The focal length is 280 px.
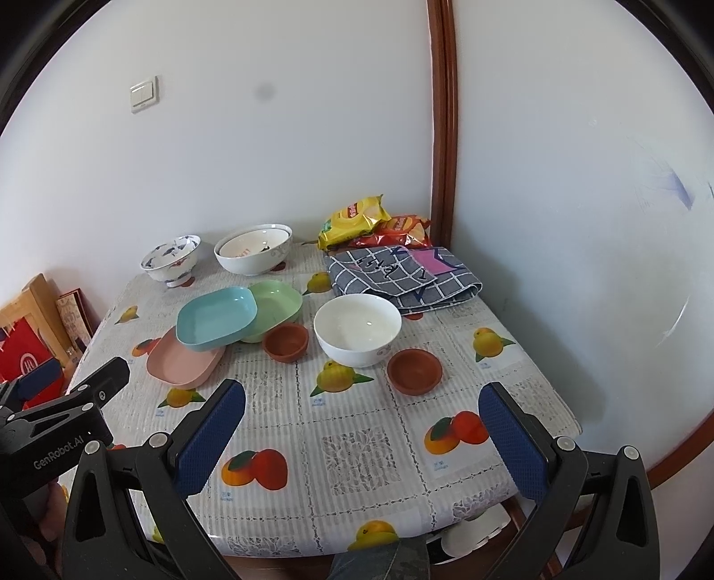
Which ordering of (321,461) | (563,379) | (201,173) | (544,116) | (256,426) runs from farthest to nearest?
1. (201,173)
2. (563,379)
3. (544,116)
4. (256,426)
5. (321,461)

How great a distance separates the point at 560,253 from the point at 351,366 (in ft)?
1.394

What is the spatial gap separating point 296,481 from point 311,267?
463mm

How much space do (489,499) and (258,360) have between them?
0.372 meters

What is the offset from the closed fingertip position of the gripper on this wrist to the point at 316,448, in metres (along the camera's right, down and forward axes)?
(-0.055, 0.131, 0.158)

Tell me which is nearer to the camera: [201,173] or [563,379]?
[563,379]

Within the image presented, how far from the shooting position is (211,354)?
0.381 meters

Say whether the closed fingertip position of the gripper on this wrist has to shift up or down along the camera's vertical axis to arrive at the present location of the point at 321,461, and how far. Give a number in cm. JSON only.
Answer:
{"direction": "down", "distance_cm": 14.1}

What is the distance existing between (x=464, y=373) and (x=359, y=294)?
0.648 ft

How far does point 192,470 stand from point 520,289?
2.092 feet

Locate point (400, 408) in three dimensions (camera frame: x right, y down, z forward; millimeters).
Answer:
(47, 131, 328)

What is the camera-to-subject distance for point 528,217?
473 millimetres

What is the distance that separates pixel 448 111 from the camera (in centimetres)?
58.3

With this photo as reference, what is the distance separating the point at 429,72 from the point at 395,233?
1.637 ft

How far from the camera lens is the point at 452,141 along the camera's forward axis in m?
0.630

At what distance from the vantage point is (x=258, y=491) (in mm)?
237

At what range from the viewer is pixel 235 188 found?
0.627m

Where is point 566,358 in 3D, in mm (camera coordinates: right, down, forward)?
(399, 106, 422)

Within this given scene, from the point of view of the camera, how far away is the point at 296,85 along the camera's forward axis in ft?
1.683

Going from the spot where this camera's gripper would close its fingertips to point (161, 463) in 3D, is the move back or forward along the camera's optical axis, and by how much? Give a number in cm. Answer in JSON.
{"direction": "back", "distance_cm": 7.7}

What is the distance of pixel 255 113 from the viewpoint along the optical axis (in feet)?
1.743

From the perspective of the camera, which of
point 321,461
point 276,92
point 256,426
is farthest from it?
point 276,92

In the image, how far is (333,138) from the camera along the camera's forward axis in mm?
620

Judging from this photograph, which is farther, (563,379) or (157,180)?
(157,180)

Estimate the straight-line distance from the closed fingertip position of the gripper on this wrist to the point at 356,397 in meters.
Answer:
0.229

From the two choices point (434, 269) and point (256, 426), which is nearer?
point (256, 426)

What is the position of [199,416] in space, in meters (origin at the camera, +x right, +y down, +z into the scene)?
(-0.055, 0.038, 0.076)
